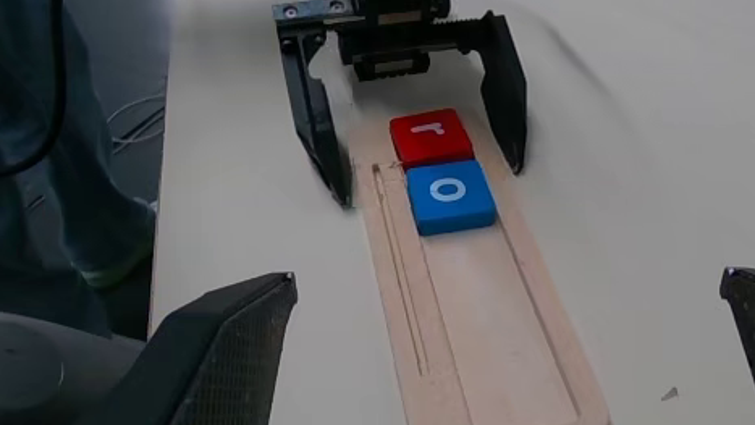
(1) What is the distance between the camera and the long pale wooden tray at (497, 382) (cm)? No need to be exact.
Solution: 21cm.
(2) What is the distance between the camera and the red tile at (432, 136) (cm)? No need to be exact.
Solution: 27cm.
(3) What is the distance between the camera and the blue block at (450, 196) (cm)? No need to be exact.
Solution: 25cm.
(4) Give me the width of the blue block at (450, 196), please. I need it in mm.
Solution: 30mm.
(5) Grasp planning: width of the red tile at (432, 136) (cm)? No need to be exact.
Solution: 3cm.
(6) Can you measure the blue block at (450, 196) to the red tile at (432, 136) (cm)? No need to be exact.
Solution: 4cm.
